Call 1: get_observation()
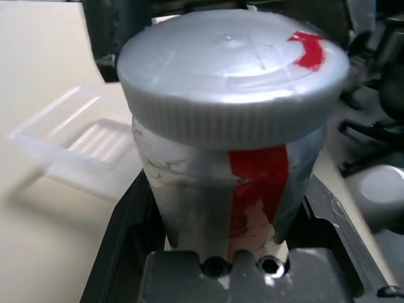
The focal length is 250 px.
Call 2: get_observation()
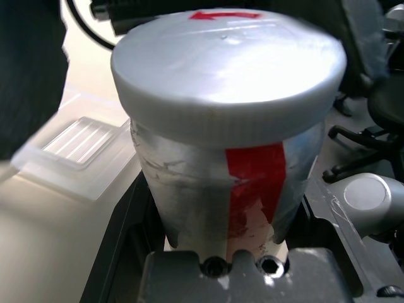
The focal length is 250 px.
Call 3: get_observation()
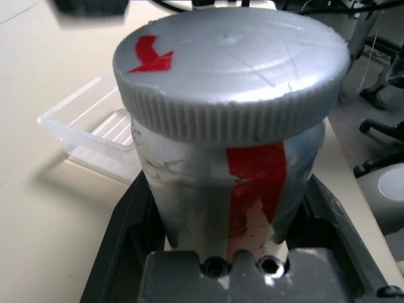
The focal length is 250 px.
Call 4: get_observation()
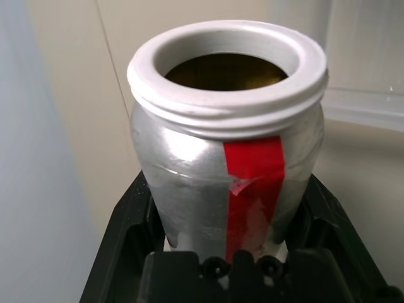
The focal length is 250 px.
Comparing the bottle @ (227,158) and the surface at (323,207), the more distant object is the surface at (323,207).
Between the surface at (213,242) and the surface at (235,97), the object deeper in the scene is the surface at (213,242).
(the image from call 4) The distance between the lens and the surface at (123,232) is 0.075 m.
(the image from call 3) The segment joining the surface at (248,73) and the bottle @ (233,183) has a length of 0.025 m.
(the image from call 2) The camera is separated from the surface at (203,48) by 0.062 m.
